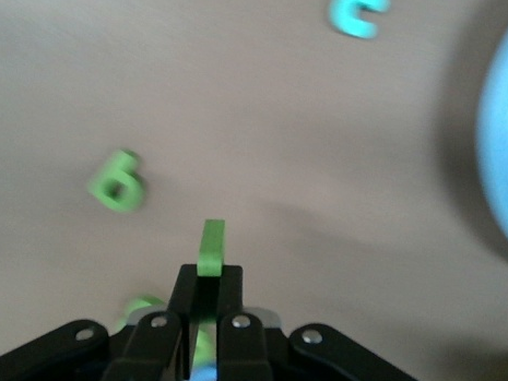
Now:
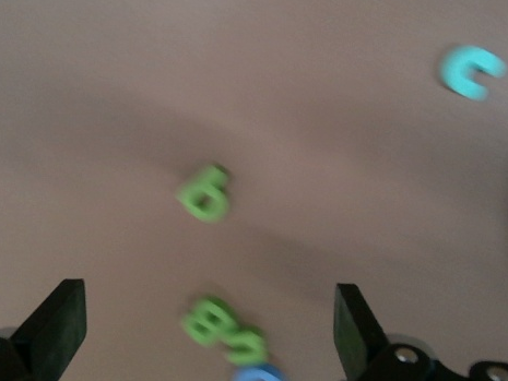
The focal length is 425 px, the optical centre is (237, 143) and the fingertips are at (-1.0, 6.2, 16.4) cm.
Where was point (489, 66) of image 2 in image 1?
[374, 2]
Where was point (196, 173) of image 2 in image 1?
[106, 161]
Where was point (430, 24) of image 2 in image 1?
out of view
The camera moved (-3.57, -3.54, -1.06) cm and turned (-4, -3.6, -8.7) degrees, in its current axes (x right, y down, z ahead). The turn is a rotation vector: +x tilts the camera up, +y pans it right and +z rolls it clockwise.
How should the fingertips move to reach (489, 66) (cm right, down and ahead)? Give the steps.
Match in image 1: (374, 2)
Lens distortion: small
With the camera's turn undone = (374, 2) rotated by (4, 3.6, 8.7) degrees = (431, -10)
Disparity in y = -10 - 66 = -76 px
Pixels from centre = -10 - 143 = -153 px
Depth = (focal length * move down - pixels from centre * move ahead) / disparity = (425 * (-3.54) - (-153) * (-1.06)) / (-76) = (-1504.5 - 162.18) / (-76) = -1666.68 / (-76) = 21.9 cm
Right of the camera: about 13.2 cm
Down from the camera: about -4.0 cm
Offset = (right, down, depth) - fingertips = (13.2, -4.0, 21.9) - (-1.0, 6.2, 16.4) = (14.2, -10.2, 5.5) cm
Between the fingers? no
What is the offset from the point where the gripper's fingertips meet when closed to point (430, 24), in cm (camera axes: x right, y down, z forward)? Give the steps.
Match in image 1: out of view, so can't triangulate
Depth by eye: about 22.1 cm
Right of the camera: about 10.2 cm
Down from the camera: about -6.2 cm
Offset = (right, down, depth) - fingertips = (10.2, -6.2, 22.1) - (-1.0, 6.2, 16.4) = (11.2, -12.4, 5.7) cm
Between the fingers? no
